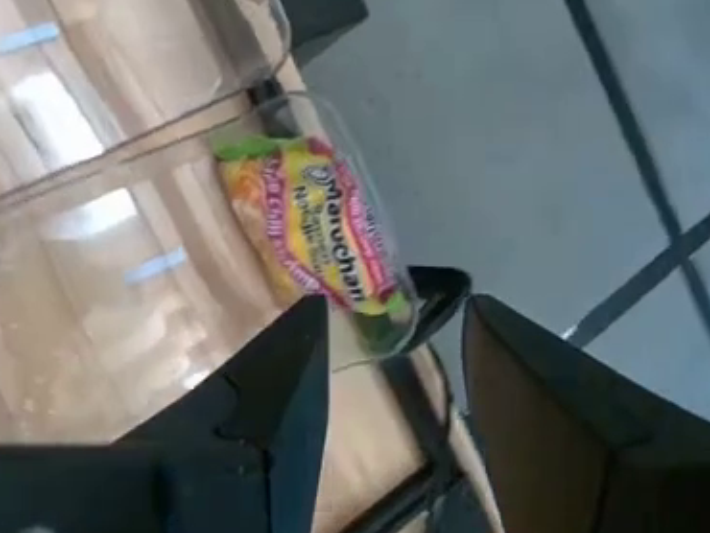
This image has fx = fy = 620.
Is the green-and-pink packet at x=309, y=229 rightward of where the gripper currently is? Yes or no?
no
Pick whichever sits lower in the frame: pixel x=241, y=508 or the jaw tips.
pixel x=241, y=508
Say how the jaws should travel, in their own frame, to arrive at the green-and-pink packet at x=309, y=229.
left by 2.8 cm / down by 8.6 cm / forward by 26.3 cm
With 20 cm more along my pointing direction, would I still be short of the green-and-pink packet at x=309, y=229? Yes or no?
yes
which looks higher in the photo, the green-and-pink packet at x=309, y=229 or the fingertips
the green-and-pink packet at x=309, y=229
